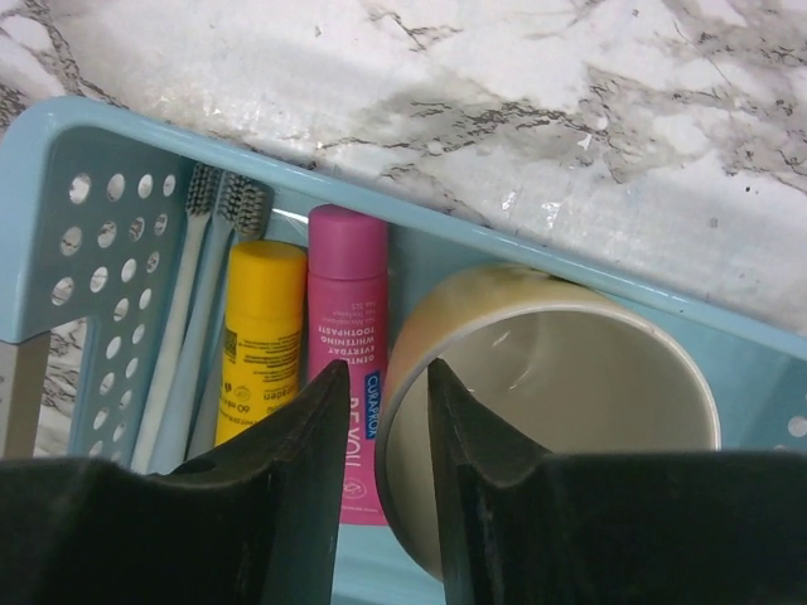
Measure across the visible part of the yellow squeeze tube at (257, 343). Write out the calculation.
Real span ≈ 2.8 cm
Opposite edges: (224, 341), (299, 347)
Span in the image = sqrt((299 - 224)^2 + (347 - 341)^2) = 75 px
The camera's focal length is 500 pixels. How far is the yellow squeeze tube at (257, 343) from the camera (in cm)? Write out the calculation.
Distance = focal length * real span / span in the image = 500 * 2.8 / 75 = 18.7 cm
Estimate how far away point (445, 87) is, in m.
0.190
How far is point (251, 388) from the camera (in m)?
0.189
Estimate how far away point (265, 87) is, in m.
0.188
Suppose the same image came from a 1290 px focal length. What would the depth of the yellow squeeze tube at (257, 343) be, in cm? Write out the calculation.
Distance = focal length * real span / span in the image = 1290 * 2.8 / 75 = 48.2 cm
